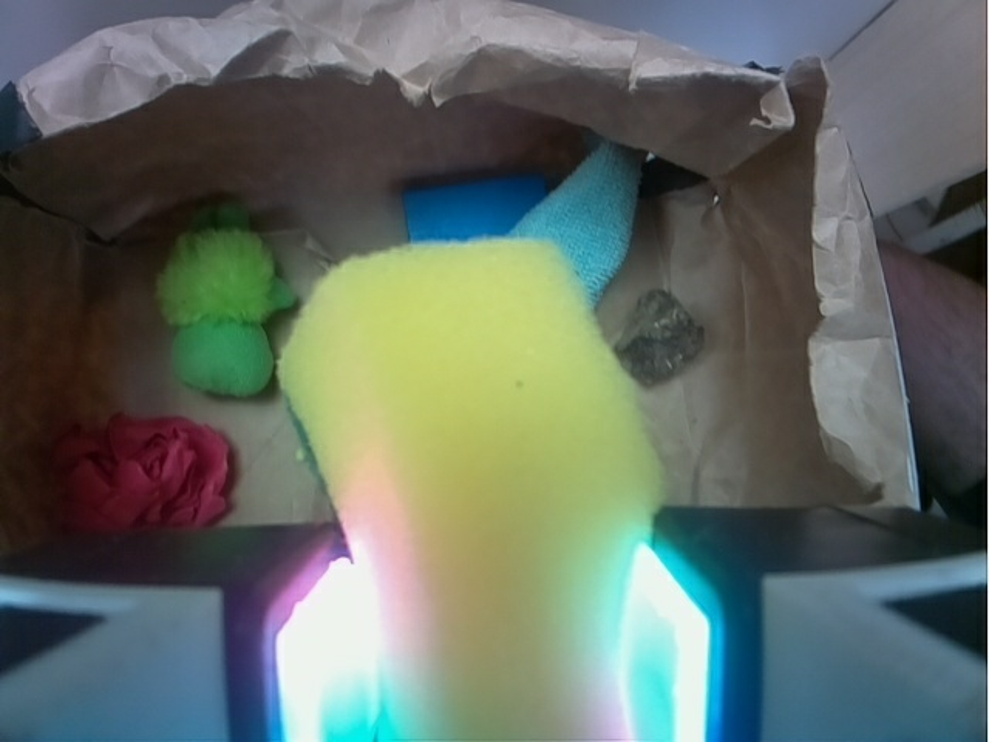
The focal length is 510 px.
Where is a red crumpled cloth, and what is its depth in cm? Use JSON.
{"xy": [144, 470], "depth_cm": 18.3}
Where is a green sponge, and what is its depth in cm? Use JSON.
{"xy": [226, 316], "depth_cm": 19.3}
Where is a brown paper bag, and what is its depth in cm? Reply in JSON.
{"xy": [744, 418], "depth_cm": 22.6}
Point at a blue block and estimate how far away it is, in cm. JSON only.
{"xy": [472, 204], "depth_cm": 22.1}
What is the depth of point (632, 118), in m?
0.160
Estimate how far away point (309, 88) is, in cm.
16.7
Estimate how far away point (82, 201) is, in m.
0.169
